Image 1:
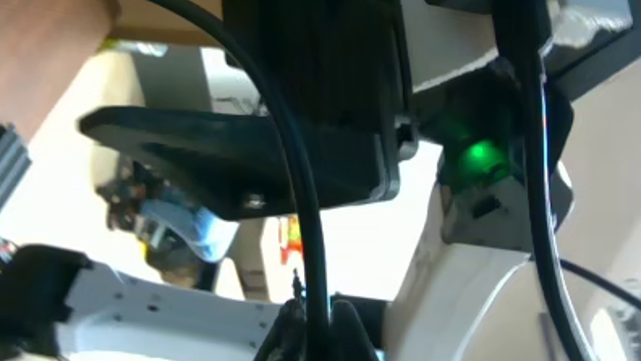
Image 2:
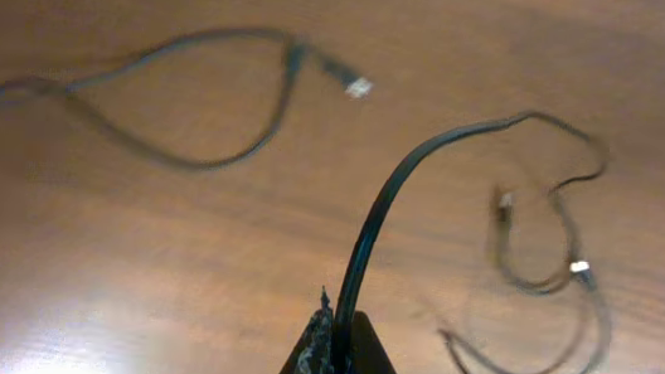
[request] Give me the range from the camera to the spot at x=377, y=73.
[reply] 0.38 metres
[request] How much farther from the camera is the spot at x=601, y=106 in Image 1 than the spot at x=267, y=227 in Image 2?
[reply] 2.31 metres
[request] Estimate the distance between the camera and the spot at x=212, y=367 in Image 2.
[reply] 0.37 metres
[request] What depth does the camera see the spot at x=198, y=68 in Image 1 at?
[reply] 2.84 metres
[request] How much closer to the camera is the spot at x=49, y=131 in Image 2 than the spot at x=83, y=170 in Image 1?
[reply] 2.08 metres
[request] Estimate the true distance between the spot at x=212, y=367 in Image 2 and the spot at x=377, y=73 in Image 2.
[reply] 0.31 metres
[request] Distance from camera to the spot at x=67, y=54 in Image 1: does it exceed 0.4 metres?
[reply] yep
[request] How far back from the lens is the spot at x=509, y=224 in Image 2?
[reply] 0.38 metres
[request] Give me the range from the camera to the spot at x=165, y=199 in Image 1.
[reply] 2.76 metres
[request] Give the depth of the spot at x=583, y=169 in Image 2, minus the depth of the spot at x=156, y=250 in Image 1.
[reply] -2.52 metres
